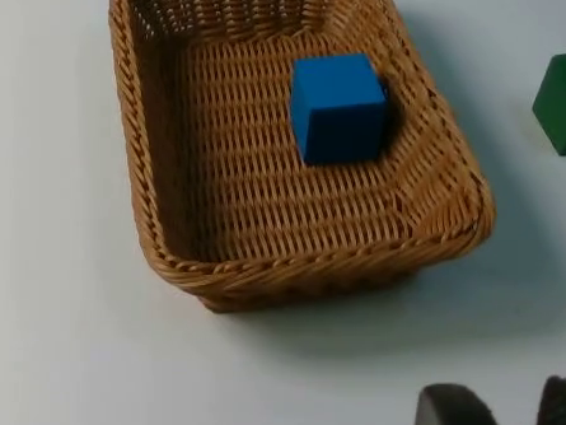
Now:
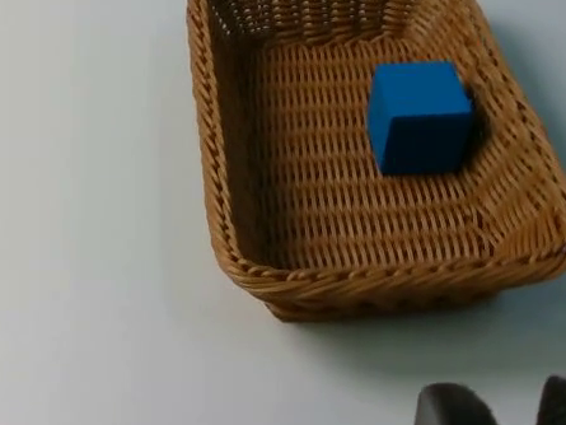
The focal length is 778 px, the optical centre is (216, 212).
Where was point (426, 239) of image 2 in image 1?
[349, 225]
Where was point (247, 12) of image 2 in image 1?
[170, 12]
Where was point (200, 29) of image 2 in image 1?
[122, 31]
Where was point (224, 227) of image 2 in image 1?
[151, 225]
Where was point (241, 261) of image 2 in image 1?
[168, 258]
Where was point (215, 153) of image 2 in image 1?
[140, 153]
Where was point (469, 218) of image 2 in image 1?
[389, 202]
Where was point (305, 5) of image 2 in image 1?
[227, 3]
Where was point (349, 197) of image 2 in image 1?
[275, 189]
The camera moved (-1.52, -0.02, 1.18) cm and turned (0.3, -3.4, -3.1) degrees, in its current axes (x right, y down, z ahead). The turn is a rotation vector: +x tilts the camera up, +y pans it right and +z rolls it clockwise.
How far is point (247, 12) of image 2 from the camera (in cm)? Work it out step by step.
In image 1: (170, 12)
Lens distortion: small
With the camera's turn undone = (170, 12) rotated by (-0.3, 3.4, 3.1) degrees = (227, 16)
Disparity in x = 227 - 247 = -20 px
Pixels from centre = 227 - 216 = 11 px
Depth = (focal length * move right - pixels from centre * move ahead) / disparity = (778 * (-1.52) - 11 * 1.18) / (-20) = (-1182.56 - 12.98) / (-20) = -1195.54 / (-20) = 59.8 cm
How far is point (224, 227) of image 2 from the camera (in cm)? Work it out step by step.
In image 1: (151, 225)
Lens distortion: small
With the camera's turn undone = (151, 225) rotated by (-0.3, 3.4, 3.1) degrees = (197, 227)
Disparity in x = 197 - 224 = -27 px
Pixels from centre = 197 - 216 = -19 px
Depth = (focal length * move right - pixels from centre * move ahead) / disparity = (778 * (-1.52) - (-19) * 1.18) / (-27) = (-1182.56 - (-22.42)) / (-27) = -1160.14 / (-27) = 43.0 cm
